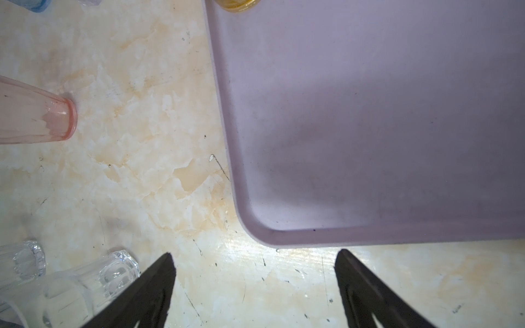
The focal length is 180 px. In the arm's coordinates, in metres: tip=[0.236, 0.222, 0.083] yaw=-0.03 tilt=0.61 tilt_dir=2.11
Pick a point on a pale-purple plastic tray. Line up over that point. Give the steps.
Pale-purple plastic tray: at (372, 94)
Going straight down, the gripper lands at: (280, 220)
Offset right in the image ≈ 0.070 m
Offset up in the image ≈ 0.094 m
Image right, in the arm's axes = (cos(yaw), sin(yaw)) = (cos(-0.03), sin(-0.03)) = (1.000, -0.030)
Image up, in the arm's axes = (-sin(yaw), cos(yaw)) = (0.030, 1.000)
Move = offset right × image right + offset up × image up = 0.070 × (1.000, -0.030) + 0.094 × (0.030, 1.000) = (0.073, 0.092) m
Target = tip + move = (0.236, 0.222) + (0.073, 0.092) = (0.309, 0.314) m
Distance to move = √(0.073² + 0.092²) = 0.117 m
Already lined up (within 0.02 m)? 0.117 ≥ 0.02, so no
